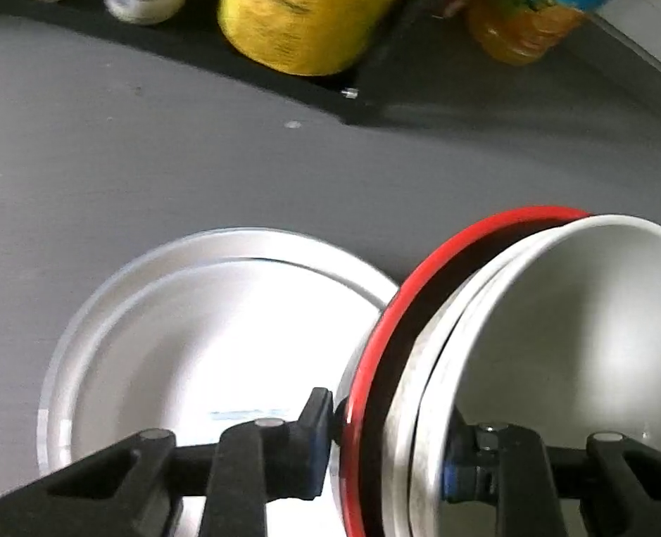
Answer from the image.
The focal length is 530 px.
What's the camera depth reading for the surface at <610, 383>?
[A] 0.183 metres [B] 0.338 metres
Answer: [A] 0.183 metres
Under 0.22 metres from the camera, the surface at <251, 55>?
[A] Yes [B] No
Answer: [B] No
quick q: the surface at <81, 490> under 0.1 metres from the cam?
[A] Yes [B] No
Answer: [A] Yes
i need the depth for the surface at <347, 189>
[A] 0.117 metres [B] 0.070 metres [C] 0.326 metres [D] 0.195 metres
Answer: [C] 0.326 metres
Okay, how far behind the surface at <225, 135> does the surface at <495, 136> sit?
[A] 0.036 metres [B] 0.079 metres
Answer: [B] 0.079 metres
